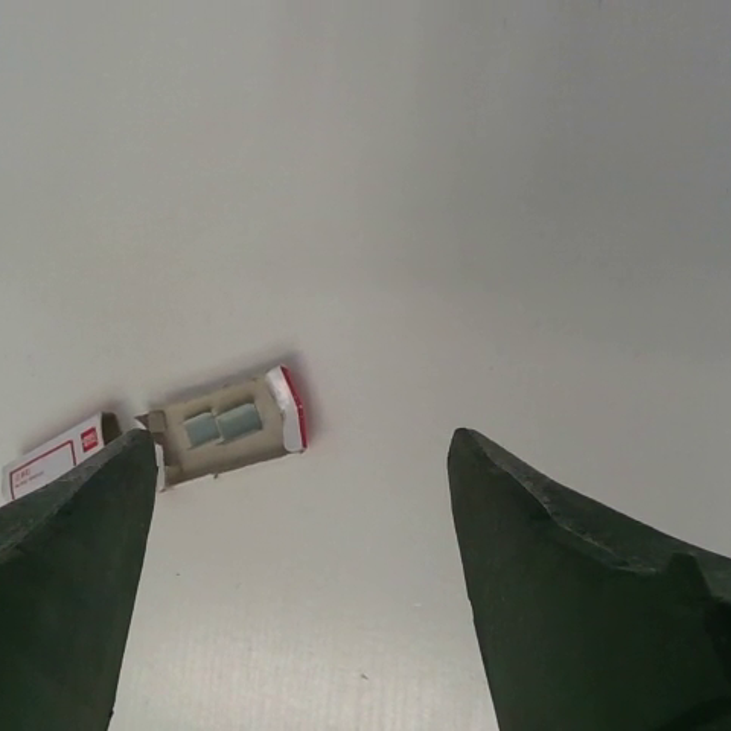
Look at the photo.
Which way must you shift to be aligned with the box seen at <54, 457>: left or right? In the photo, the box seen at <54, 457> is found to the left of the gripper.
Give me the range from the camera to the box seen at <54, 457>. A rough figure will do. From the lens, the box seen at <54, 457> is about 31 cm away.
